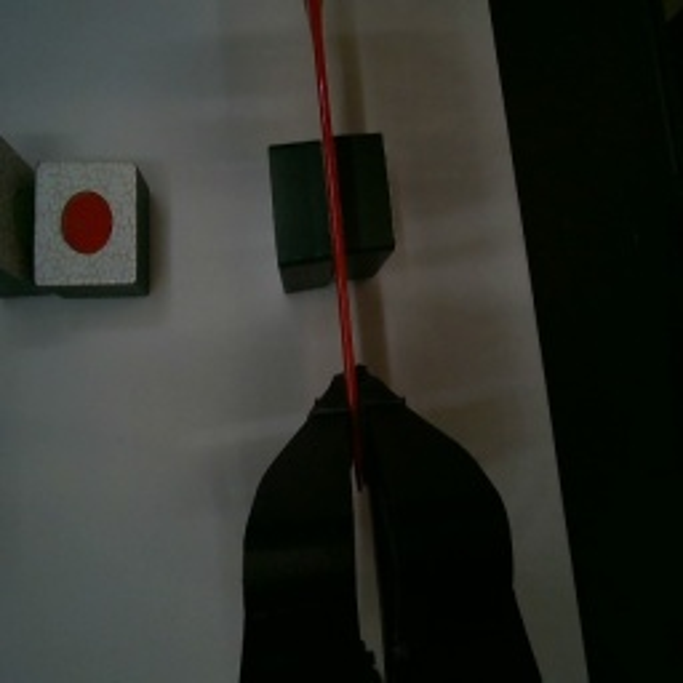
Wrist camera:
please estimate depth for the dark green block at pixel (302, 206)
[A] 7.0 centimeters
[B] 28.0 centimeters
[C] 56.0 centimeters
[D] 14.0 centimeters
D
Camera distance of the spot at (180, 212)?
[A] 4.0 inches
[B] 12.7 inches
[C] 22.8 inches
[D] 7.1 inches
D
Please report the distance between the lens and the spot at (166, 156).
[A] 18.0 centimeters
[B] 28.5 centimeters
A
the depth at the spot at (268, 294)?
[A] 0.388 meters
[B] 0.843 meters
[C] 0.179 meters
C
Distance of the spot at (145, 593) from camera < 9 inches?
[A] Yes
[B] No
A
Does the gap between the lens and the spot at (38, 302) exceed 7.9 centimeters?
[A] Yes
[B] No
A
